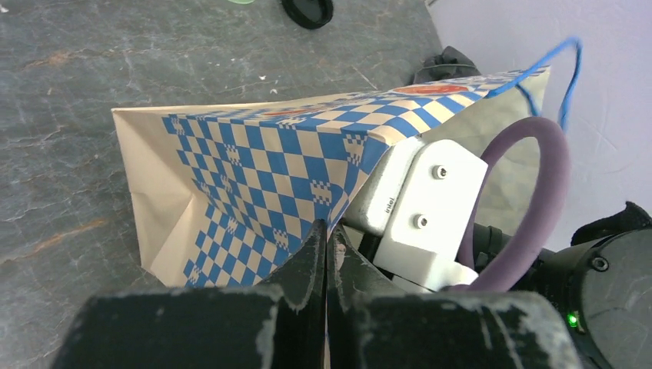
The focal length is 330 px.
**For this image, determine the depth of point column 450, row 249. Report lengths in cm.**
About 12.5 cm

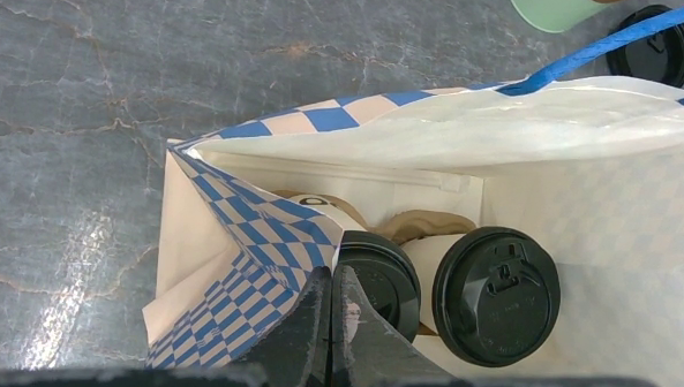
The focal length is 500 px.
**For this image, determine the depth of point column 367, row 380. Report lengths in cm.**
About 7.0 cm

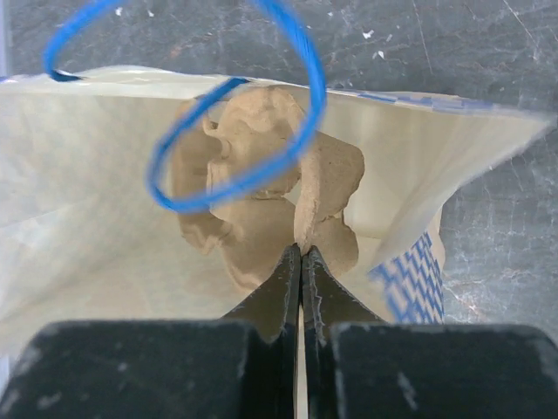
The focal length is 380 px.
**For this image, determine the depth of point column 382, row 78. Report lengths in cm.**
About 38.5 cm

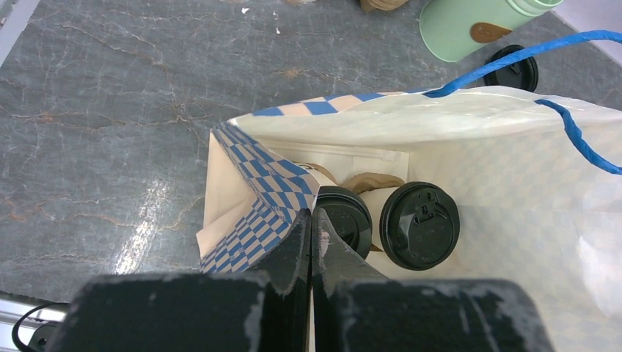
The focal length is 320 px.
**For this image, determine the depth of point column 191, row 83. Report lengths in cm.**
About 37.0 cm

